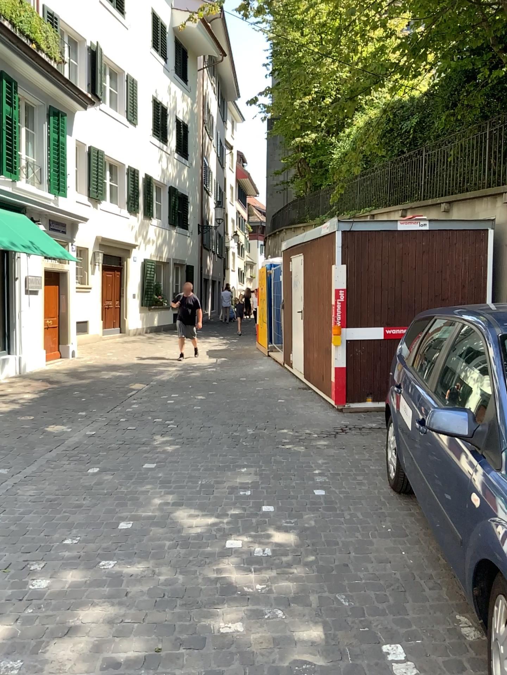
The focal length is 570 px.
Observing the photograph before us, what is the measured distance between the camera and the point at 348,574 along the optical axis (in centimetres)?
312

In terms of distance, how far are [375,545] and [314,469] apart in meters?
1.44

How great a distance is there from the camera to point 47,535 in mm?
3689

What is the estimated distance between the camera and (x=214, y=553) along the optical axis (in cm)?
340

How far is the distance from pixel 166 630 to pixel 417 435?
64.2 inches

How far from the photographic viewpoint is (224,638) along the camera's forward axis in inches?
100

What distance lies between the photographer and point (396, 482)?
14.3 ft

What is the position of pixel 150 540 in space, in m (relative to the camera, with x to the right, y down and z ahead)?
(-0.66, 1.30, 3.59)

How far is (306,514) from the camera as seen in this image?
3982 mm

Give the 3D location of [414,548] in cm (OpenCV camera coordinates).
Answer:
(97, 129, 343)

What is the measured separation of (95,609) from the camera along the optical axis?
280 cm

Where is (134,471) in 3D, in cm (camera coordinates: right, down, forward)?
(-103, 118, 487)

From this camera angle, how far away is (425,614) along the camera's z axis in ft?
8.90

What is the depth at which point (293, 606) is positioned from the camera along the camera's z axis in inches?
111

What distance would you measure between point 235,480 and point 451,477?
2.47 meters
